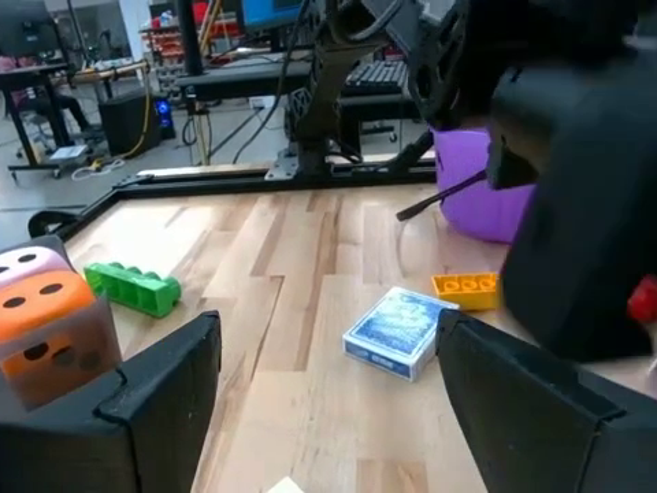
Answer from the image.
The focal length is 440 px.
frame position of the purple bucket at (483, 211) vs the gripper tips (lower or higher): Higher
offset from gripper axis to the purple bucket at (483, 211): Right: 203mm, down: 72mm
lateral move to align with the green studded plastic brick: Left: 179mm
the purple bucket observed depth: 494mm
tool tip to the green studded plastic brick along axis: 330mm
